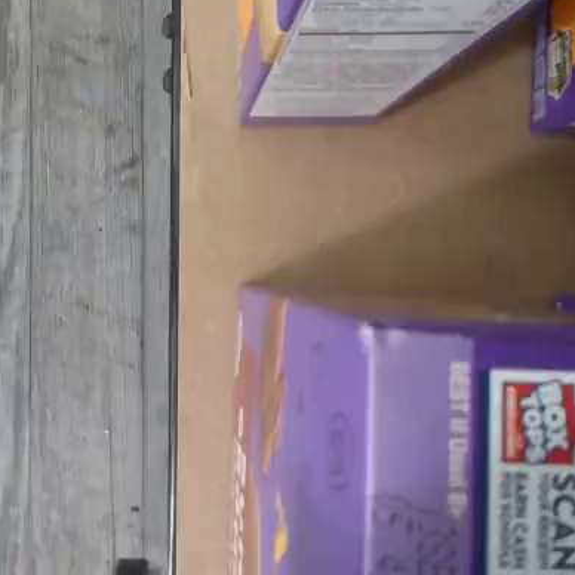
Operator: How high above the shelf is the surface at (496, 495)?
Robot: It's 20.2 cm up.
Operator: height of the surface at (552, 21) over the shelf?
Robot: Its height is 2.0 cm.
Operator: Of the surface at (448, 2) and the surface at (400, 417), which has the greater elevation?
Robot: The surface at (400, 417) is higher.
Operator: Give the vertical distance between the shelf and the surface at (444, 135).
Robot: Its height is 0.0 cm.
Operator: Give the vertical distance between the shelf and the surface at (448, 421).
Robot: It's 20.2 cm up.
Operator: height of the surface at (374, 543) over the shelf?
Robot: It's 20.2 cm up.
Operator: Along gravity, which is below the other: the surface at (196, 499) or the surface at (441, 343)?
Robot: It's the surface at (196, 499).
